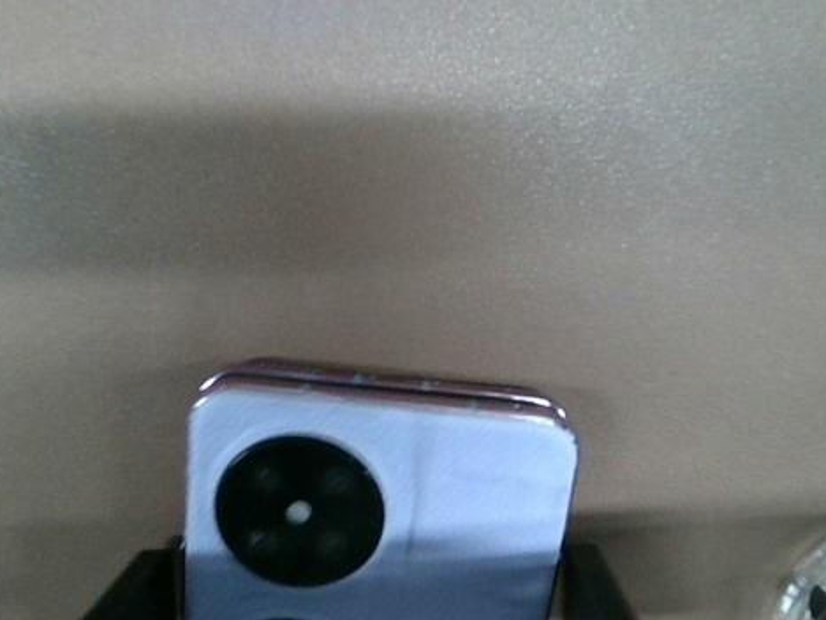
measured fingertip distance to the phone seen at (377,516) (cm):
3.7
